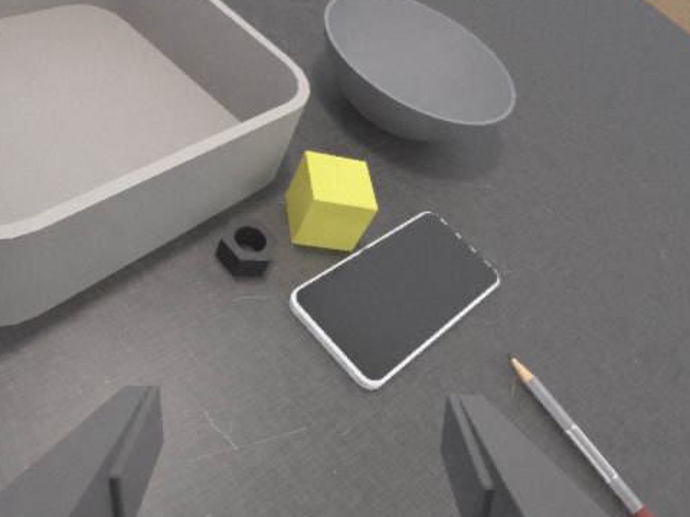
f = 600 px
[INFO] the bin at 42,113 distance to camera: 375 mm
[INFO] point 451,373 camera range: 379 mm
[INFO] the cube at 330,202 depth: 369 mm
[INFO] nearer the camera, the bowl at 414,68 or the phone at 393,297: The phone
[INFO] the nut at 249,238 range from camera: 373 mm
